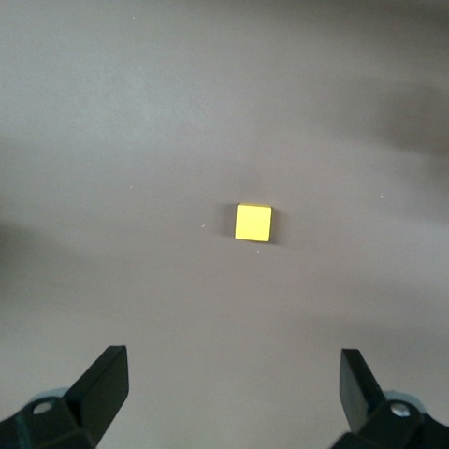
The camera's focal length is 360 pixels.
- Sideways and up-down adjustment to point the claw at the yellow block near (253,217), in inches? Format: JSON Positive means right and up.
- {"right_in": 0.1, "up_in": 1.2}
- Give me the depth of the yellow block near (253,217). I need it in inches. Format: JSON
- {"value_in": 20.9}
